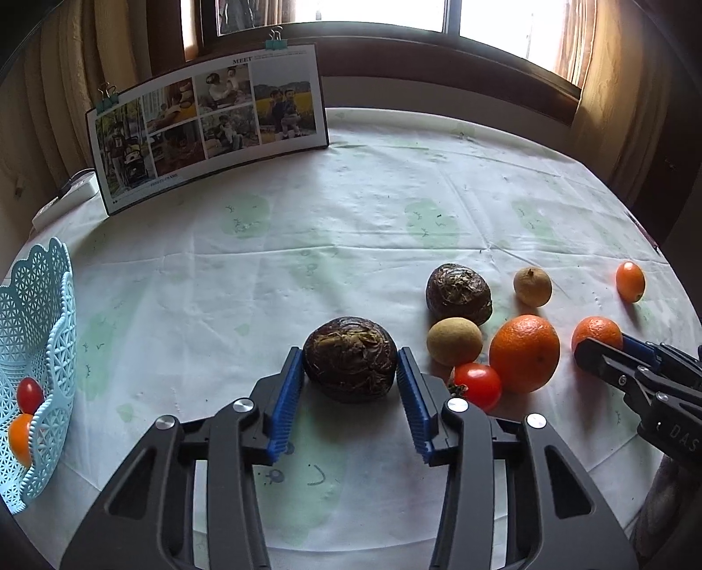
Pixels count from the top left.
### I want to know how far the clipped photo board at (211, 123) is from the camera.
23.2 cm.

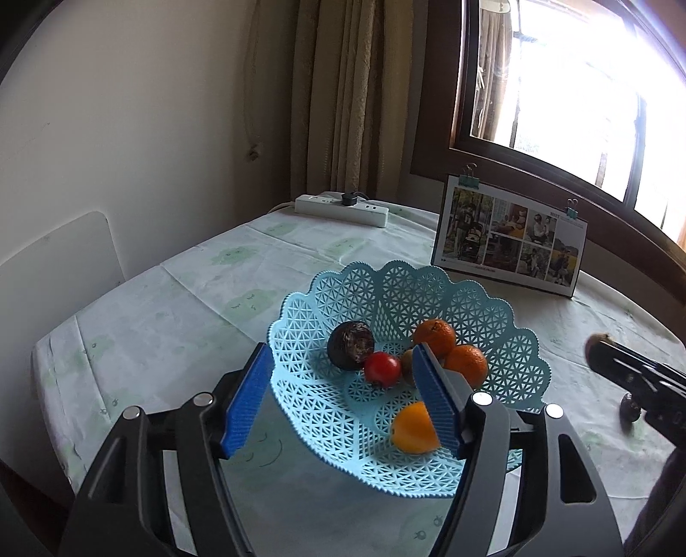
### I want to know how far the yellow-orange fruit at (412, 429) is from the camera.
14.1 cm.

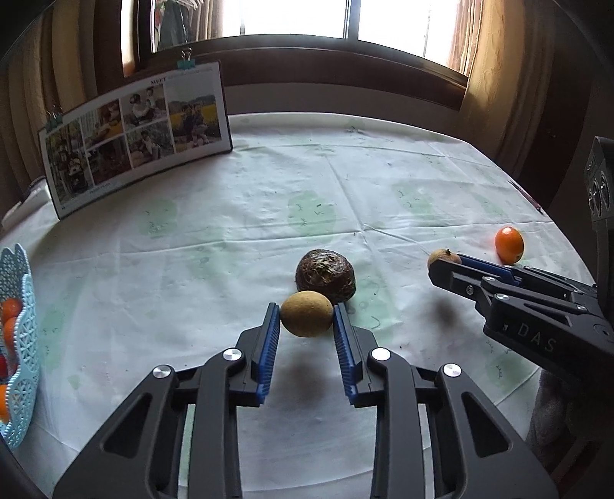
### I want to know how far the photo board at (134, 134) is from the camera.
22.3 cm.

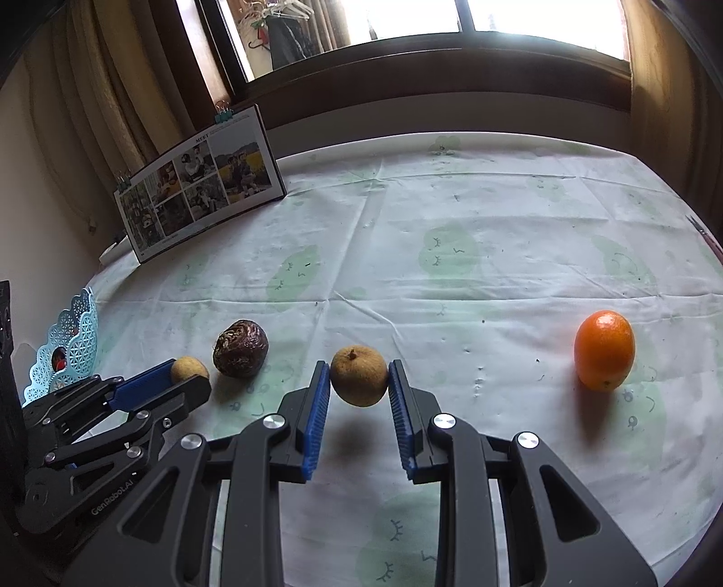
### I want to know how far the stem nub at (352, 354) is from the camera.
11.7 cm.

